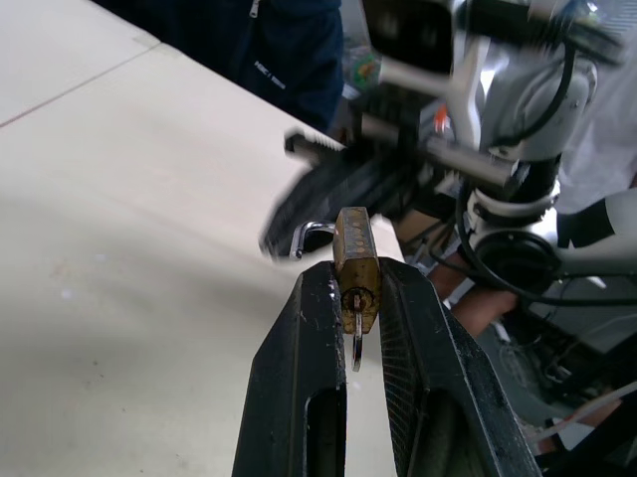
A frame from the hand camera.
extra depth of the surface at (530, 91) over the brass padlock at (355, 266) - 12 centimetres.
farther item, the surface at (551, 130) vs the surface at (463, 45) - The surface at (551, 130).
the surface at (359, 325) depth value - 9 centimetres.
the surface at (137, 190)/the surface at (464, 17) closer to camera - The surface at (464, 17).
depth reading for the surface at (541, 282) - 30 centimetres.
